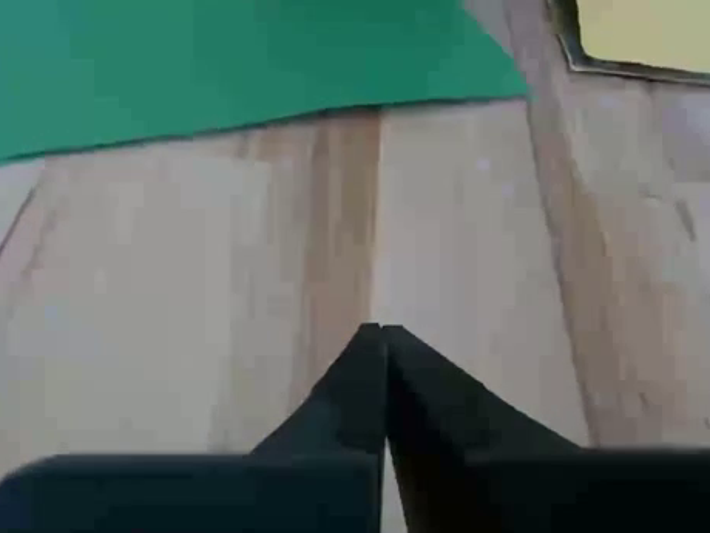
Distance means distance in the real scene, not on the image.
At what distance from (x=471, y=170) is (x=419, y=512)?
16.6 centimetres

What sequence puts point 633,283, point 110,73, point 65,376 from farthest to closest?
1. point 110,73
2. point 633,283
3. point 65,376

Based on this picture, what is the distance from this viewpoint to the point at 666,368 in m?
0.168

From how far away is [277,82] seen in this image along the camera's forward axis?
240 millimetres

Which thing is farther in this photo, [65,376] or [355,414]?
[65,376]

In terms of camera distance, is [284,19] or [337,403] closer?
[337,403]

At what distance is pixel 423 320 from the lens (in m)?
0.171

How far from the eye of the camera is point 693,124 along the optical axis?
250 millimetres

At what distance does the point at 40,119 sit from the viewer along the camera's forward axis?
21.2 centimetres

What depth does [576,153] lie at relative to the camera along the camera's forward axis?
229 millimetres

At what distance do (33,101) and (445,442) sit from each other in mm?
241

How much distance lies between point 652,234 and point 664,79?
4.54 inches

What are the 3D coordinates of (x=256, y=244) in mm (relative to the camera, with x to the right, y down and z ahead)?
(-36, -8, 184)

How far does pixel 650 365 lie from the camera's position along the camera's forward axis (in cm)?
16.9

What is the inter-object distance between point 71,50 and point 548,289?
24.7 cm

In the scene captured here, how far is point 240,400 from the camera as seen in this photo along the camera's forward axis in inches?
5.87

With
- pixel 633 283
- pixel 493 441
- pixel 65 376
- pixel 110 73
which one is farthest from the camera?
pixel 110 73

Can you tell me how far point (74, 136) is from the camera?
0.208 m

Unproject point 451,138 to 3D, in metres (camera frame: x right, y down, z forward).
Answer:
(0.044, -0.058, 0.228)

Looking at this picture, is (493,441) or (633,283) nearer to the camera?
(493,441)

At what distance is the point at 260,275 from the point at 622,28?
25.0 centimetres

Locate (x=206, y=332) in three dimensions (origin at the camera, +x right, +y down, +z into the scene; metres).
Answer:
(-0.049, 0.022, 0.161)

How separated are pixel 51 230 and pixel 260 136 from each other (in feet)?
0.299
